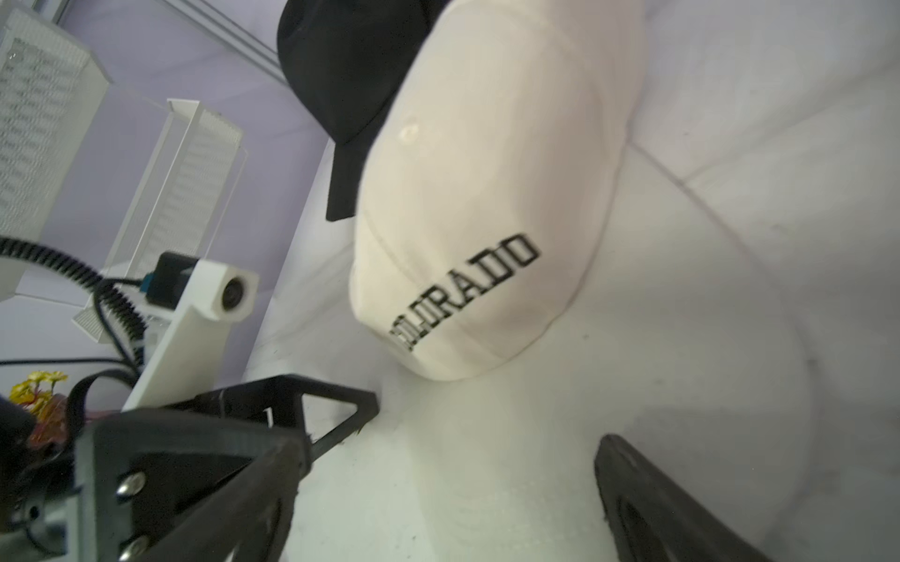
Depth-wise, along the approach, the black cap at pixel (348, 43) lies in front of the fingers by 9.3 inches.
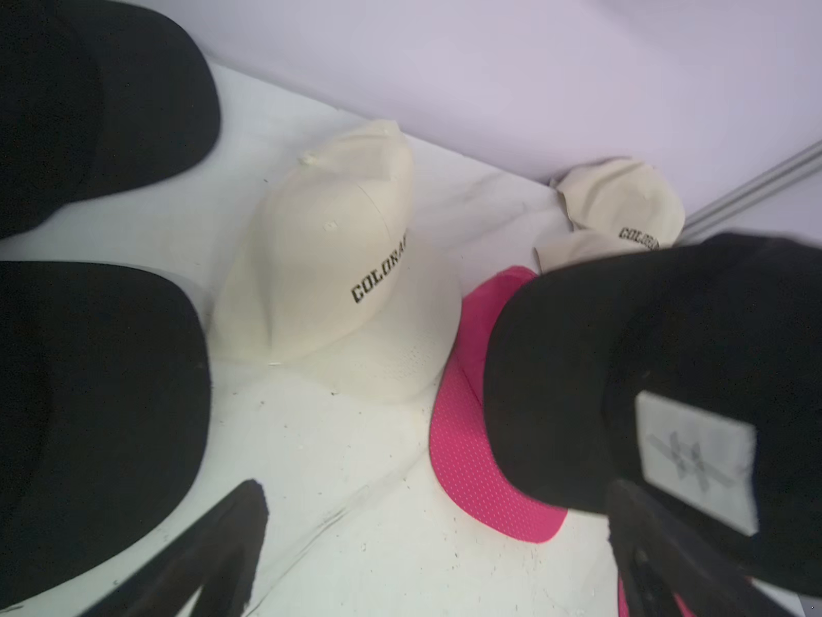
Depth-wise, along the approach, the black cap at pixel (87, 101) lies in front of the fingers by 9.3 inches.
